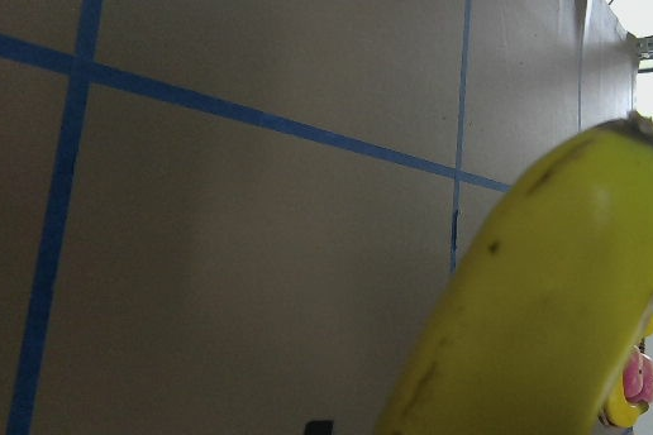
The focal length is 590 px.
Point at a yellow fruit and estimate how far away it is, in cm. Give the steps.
Location: (544, 307)
Opposite edges: (467, 253), (636, 342)
Apparent size = sqrt((636 - 467)^2 + (342 - 253)^2) = 191 px
Real size ≈ 4.7 cm
Depth = focal length * real size / apparent size = 590 * 4.7 / 191 = 14.5 cm
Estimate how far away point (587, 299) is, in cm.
13.8
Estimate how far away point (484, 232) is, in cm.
15.5
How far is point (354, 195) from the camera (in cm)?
45.8
